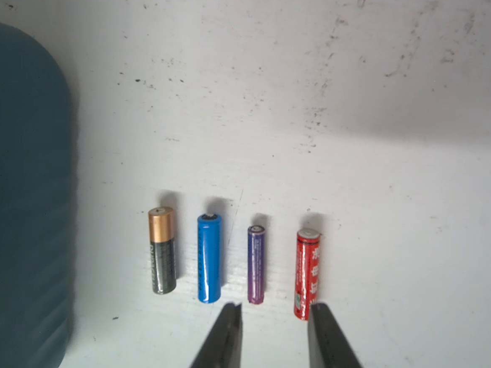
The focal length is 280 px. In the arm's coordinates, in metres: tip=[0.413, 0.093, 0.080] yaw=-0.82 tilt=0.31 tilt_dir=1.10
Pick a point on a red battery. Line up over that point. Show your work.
Red battery: pixel (307, 251)
Spot straight below the gripper: (282, 229)
Offset right in the picture ≈ 0.014 m
Offset up in the picture ≈ -0.007 m
Picture right, in the arm's axes = (cos(yaw), sin(yaw)) = (cos(-0.82), sin(-0.82)) = (0.682, -0.731)
Picture up, in the arm's axes = (-sin(yaw), cos(yaw)) = (0.731, 0.682)
Move = offset right * picture right + offset up * picture up = 0.014 * (0.682, -0.731) + (-0.007) * (0.731, 0.682) = (0.004, -0.015) m
Target = tip + move = (0.413, 0.093) + (0.004, -0.015) = (0.417, 0.078) m
Length of the move = sqrt(0.004^2 + (-0.015)^2) = 0.016 m
Lined up already (within 0.02 m)? 0.016 < 0.02, so yes
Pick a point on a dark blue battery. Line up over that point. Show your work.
Dark blue battery: pixel (209, 221)
Spot straight below the gripper: (282, 229)
Offset right in the picture ≈ -0.041 m
Offset up in the picture ≈ 0.006 m
Picture right, in the arm's axes = (cos(yaw), sin(yaw)) = (cos(-0.82), sin(-0.82)) = (0.682, -0.731)
Picture up, in the arm's axes = (-sin(yaw), cos(yaw)) = (0.731, 0.682)
Move = offset right * picture right + offset up * picture up = -0.041 * (0.682, -0.731) + 0.006 * (0.731, 0.682) = (-0.024, 0.034) m
Target = tip + move = (0.413, 0.093) + (-0.024, 0.034) = (0.389, 0.127) m
Length of the move = sqrt((-0.024)^2 + 0.034^2) = 0.042 m
Lined up already (within 0.02 m)? 0.042 >= 0.02, so no
